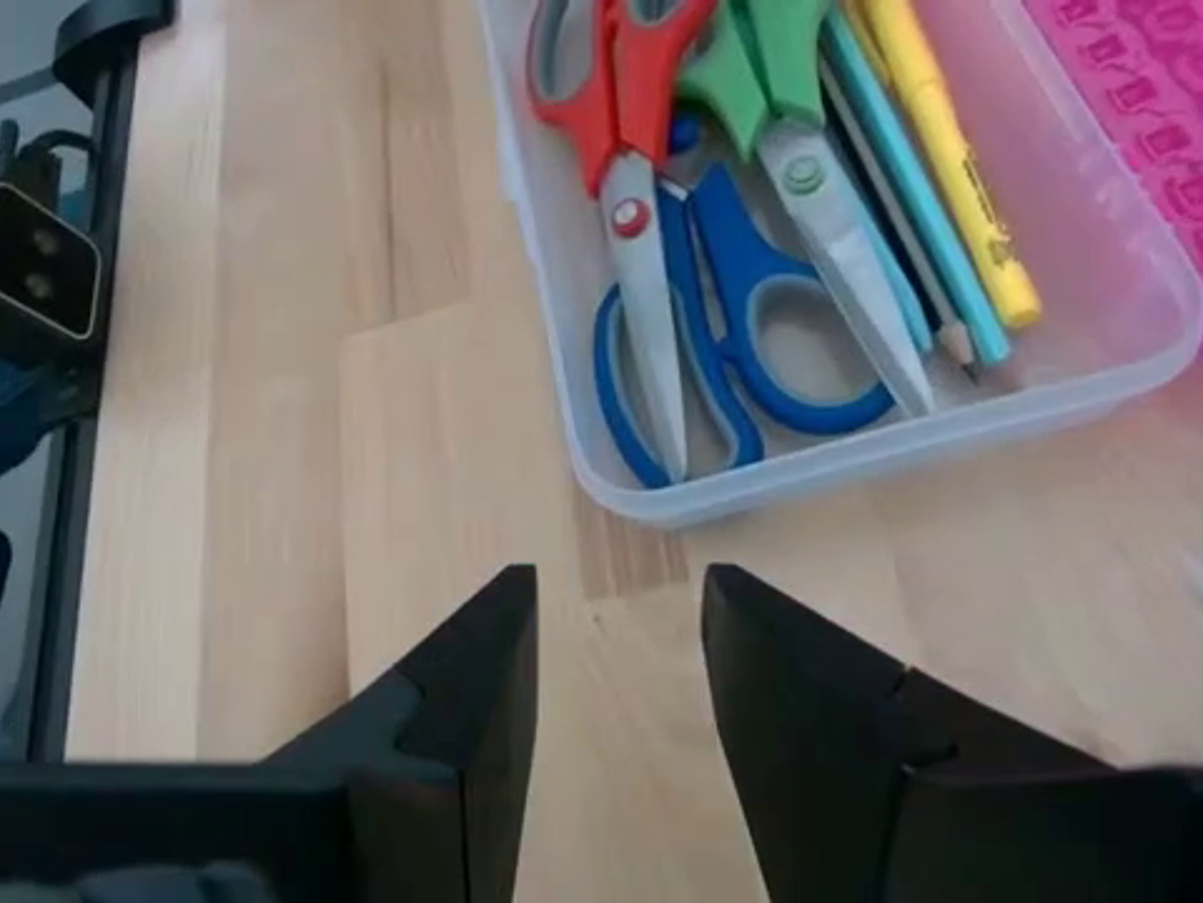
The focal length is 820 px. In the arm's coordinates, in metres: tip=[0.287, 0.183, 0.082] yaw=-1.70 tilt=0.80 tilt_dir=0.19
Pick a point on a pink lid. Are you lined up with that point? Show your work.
Pink lid: pixel (1201, 73)
Going straight down, the gripper lands at: (706, 678)
Error right in the image ≈ 0.138 m
Error up in the image ≈ 0.147 m
Image right, in the arm's axes = (cos(yaw), sin(yaw)) = (cos(-1.70), sin(-1.70)) = (-0.129, -0.992)
Image up, in the arm's axes = (-sin(yaw), cos(yaw)) = (0.992, -0.129)
Move = error right * image right + error up * image up = 0.138 * (-0.129, -0.992) + 0.147 * (0.992, -0.129) = (0.128, -0.156) m
Goal = tip + move = (0.287, 0.183) + (0.128, -0.156) = (0.415, 0.027) m
Distance to move = sqrt(0.128^2 + (-0.156)^2) = 0.202 m
Lined up (within 0.02 m)? 0.202 >= 0.02, so no
